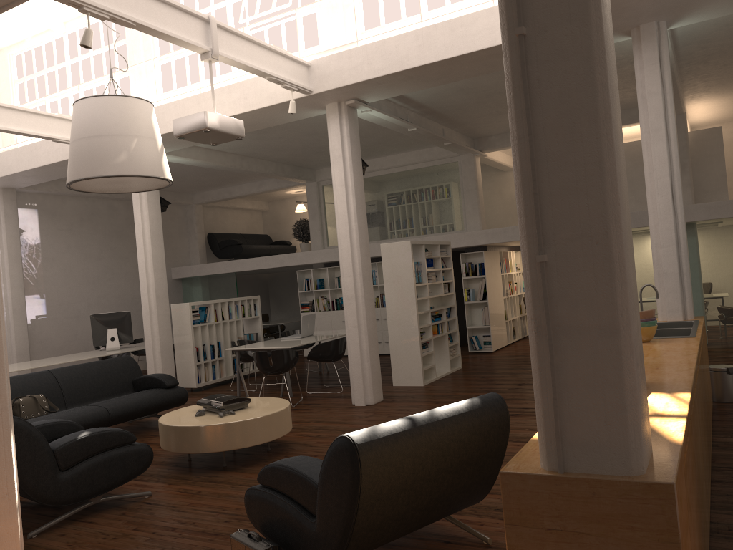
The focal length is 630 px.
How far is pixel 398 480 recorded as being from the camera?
3913 mm

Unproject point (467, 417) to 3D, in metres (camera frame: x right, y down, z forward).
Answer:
(0.69, 0.97, 4.32)

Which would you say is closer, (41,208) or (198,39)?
(198,39)

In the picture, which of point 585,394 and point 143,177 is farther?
point 143,177

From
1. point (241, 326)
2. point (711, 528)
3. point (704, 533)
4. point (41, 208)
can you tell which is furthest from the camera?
point (41, 208)

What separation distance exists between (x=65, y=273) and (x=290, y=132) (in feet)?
25.1

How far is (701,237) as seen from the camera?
518 inches

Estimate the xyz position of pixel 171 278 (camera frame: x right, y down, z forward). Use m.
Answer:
(-6.12, 0.10, 19.92)

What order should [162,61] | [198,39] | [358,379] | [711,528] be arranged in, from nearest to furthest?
[711,528], [198,39], [358,379], [162,61]

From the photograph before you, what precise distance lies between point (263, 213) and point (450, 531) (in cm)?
2018

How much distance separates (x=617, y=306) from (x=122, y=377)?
31.3ft

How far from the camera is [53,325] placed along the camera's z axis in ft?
53.4

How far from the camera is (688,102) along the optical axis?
46.1ft

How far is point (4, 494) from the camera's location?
5044 mm

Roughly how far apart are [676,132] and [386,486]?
652cm

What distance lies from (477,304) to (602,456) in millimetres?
13487

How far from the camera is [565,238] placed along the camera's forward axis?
2606 mm

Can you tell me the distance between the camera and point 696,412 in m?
4.25

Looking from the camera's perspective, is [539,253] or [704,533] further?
[704,533]

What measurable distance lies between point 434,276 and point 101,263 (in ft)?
33.2

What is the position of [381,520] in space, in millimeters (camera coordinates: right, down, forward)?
(96, 1530, 3951)

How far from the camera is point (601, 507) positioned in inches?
99.8

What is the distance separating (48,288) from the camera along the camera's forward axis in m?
16.2
